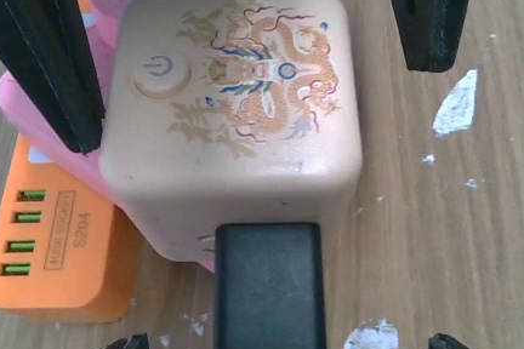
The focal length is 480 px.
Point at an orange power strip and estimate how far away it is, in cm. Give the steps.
Location: (66, 246)
Edges: (48, 321), (82, 183)
Size in pixels = √((82 − 48)² + (321 − 183)²) = 142 px
Actual size ≈ 5.7 cm
Distance = focal length × actual size ÷ size in pixels = 480 × 5.7 ÷ 142 = 19.3 cm
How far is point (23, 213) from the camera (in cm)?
19.4
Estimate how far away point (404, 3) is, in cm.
11.1
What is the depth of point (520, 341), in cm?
14.1
